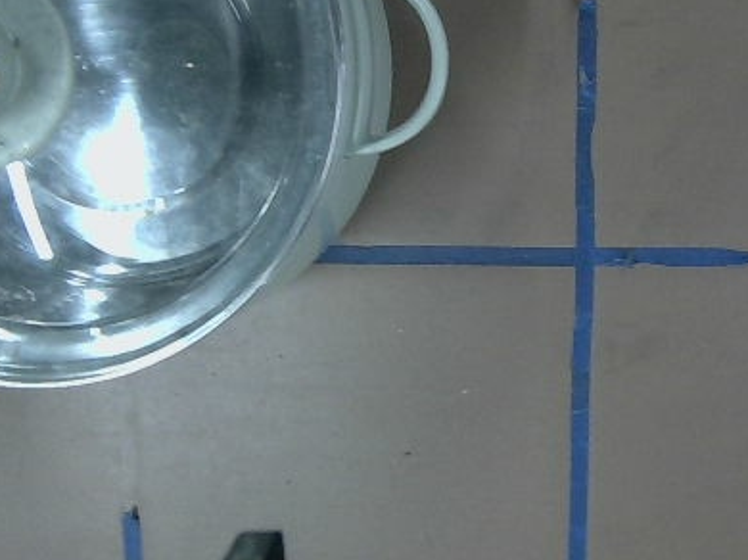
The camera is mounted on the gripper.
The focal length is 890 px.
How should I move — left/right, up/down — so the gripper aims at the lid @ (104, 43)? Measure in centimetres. 17.6 left, then 11.0 up
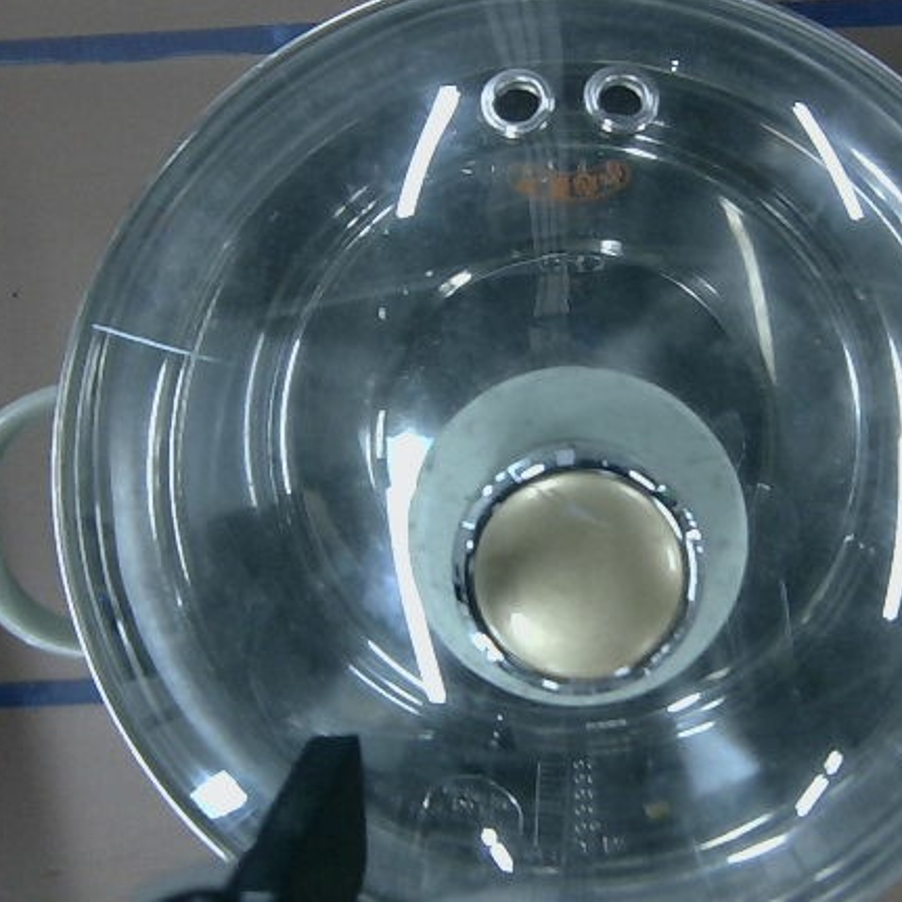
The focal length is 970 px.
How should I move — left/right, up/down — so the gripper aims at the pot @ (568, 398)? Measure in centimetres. 1.4 left, then 5.4 up
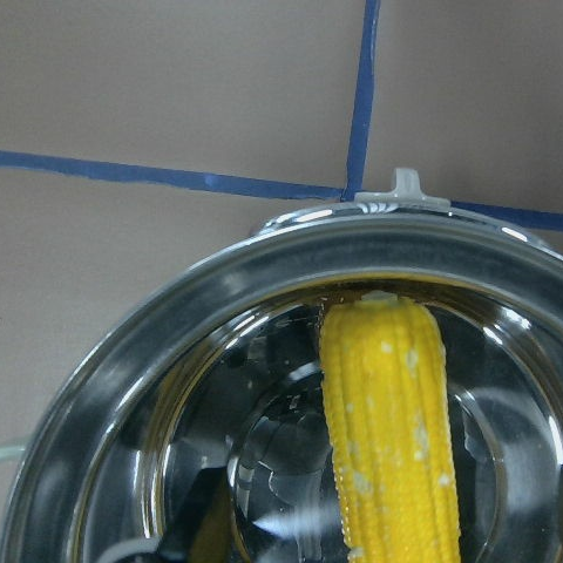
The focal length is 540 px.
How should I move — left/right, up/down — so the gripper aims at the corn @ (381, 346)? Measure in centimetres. 0.0 left, then 3.0 up
